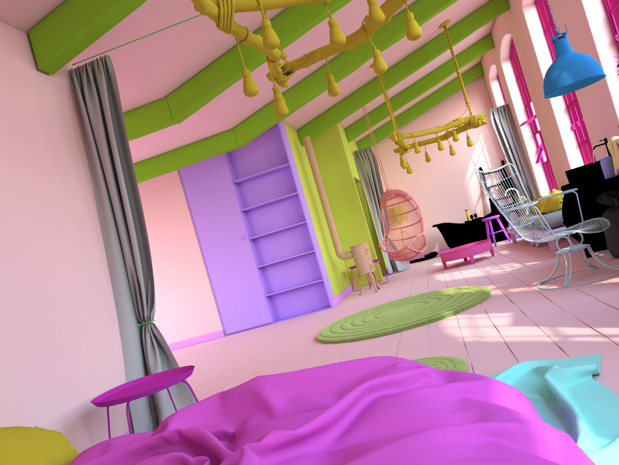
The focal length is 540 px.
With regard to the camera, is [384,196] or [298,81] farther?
[384,196]

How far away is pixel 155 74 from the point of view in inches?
204

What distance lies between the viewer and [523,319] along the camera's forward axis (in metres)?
3.95

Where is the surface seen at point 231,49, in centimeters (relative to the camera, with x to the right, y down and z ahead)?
(-80, -194, 552)

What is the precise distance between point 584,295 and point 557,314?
50 cm

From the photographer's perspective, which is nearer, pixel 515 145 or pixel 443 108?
pixel 515 145

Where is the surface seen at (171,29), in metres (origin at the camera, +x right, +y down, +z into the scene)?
(-1.19, -1.81, 4.65)

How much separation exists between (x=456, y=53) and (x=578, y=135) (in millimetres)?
3727

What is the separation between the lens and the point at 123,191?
12.8 ft

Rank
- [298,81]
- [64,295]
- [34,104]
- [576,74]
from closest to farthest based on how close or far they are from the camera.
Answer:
1. [64,295]
2. [34,104]
3. [576,74]
4. [298,81]

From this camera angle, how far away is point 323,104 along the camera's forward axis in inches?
355

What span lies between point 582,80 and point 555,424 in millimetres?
4073

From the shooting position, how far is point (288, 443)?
1415 mm

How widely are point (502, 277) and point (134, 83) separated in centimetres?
459

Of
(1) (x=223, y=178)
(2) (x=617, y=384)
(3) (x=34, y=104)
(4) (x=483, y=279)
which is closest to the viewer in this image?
(2) (x=617, y=384)

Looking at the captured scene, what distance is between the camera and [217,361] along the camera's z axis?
6216 millimetres

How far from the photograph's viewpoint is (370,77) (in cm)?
908

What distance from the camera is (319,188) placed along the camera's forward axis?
9.01 m

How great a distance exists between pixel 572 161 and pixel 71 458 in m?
7.87

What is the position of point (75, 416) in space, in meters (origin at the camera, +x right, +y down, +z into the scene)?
(-1.37, 1.04, 3.15)

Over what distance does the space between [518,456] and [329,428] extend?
515mm

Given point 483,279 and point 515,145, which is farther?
point 515,145

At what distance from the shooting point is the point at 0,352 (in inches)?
109
